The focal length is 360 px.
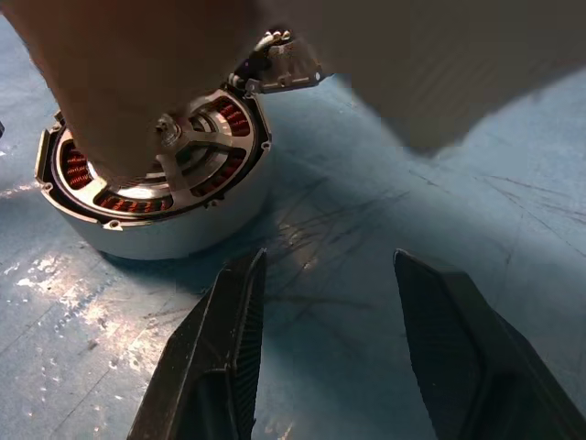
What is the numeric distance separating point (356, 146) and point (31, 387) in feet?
0.582

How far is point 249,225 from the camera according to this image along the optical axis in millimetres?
167

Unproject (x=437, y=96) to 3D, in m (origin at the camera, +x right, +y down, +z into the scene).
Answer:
(0.027, -0.023, 0.066)

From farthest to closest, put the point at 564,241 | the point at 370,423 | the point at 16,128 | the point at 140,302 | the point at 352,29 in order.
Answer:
the point at 16,128
the point at 564,241
the point at 140,302
the point at 370,423
the point at 352,29

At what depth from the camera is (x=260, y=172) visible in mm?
151

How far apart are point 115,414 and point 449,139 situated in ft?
0.433

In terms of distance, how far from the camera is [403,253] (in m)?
0.101

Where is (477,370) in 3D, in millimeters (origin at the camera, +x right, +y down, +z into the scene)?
(33, 26, 63)

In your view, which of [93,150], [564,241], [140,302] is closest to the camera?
[93,150]

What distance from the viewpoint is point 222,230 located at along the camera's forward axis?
149 mm

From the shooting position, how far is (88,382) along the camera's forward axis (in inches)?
4.99

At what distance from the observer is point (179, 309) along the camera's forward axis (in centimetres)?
14.3

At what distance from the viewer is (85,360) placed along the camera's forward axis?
0.131 m

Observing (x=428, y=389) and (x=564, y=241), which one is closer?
(x=428, y=389)

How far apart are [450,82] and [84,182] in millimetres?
136

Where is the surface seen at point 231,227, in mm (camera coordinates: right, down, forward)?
(-24, 3, 151)

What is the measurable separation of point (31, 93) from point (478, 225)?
26.4 centimetres

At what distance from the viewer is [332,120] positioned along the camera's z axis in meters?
0.211

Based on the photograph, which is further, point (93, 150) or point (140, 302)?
point (140, 302)

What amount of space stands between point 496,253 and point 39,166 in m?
0.198

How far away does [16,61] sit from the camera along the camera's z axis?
23.5cm

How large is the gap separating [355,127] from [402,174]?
41mm

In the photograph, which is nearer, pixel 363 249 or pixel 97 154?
pixel 97 154
